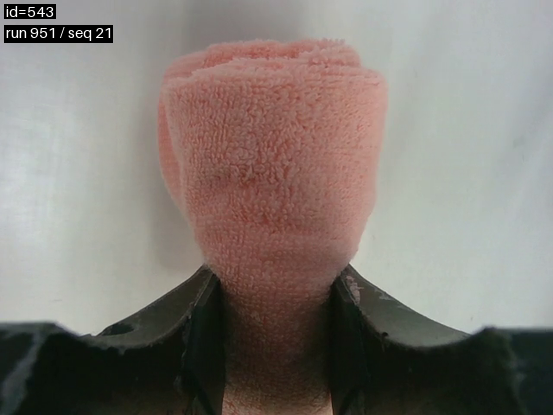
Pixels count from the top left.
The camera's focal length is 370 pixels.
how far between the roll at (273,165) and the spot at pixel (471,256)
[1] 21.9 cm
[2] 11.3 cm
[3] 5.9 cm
1
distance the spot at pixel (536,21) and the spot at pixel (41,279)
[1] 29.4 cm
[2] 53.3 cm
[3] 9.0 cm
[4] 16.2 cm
1
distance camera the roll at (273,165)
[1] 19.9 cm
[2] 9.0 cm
2
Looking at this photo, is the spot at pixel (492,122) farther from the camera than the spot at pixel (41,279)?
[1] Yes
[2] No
1
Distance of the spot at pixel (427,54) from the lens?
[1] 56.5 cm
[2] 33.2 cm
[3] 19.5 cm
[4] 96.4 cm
3
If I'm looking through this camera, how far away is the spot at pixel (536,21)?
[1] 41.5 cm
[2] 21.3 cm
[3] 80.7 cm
2
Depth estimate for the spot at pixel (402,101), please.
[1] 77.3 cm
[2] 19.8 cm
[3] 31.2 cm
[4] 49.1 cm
2
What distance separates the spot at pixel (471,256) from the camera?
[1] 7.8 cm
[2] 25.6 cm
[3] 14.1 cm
2
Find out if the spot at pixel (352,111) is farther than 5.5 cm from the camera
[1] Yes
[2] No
1
